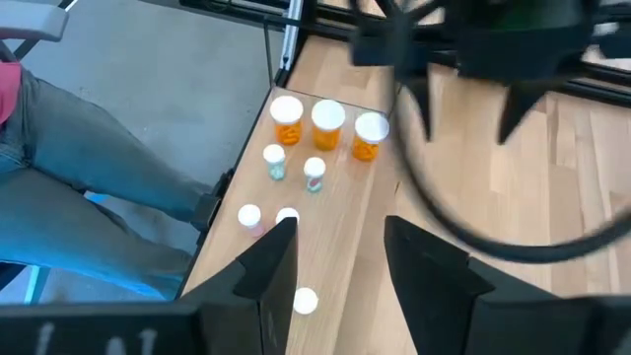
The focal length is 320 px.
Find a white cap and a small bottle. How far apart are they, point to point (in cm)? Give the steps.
White cap: pixel (371, 124), depth ≈ 43.0 cm
Small bottle: pixel (272, 152), depth ≈ 41.4 cm
Difference in the image plane ≈ 13.6 cm
Depth difference = 43.0 - 41.4 = 1.6 cm
Total distance = √(difference in the image plane² + depth difference²) = √(13.6² + 1.6²) = 13.7 cm
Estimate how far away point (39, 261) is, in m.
0.661
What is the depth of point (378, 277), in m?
0.452
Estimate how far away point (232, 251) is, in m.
0.419
